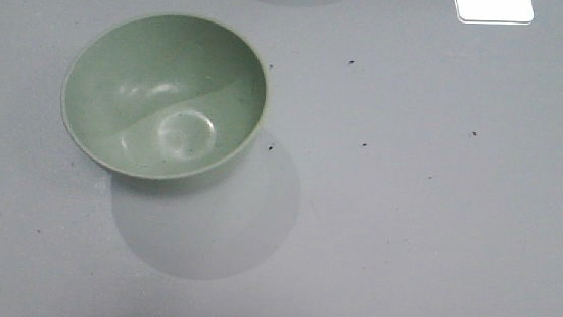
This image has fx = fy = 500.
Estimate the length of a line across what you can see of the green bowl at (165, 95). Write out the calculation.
Real size ≈ 13.5 cm
Opposite edges: (62, 97), (266, 97)
Size in the image = 266 - 62 = 204 px
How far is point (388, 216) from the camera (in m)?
0.360
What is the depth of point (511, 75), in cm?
41.7
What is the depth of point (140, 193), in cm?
36.5
